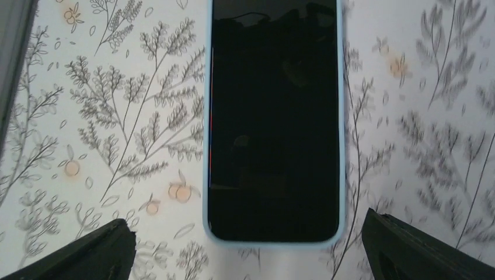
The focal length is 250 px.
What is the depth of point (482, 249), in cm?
14.0
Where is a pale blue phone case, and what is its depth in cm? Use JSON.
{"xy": [270, 245], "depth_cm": 14.2}
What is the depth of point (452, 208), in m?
0.142
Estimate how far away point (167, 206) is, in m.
0.147
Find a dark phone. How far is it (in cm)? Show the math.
Position in the image: (274, 172)
Opposite edges: (210, 120), (339, 121)
Size in pixels = sqrt((339 - 210)^2 + (121 - 120)^2) = 129 px
Physical size: about 7.4 cm
Distance = focal length * physical size / size in pixels = 250 * 7.4 / 129 = 14.3 cm
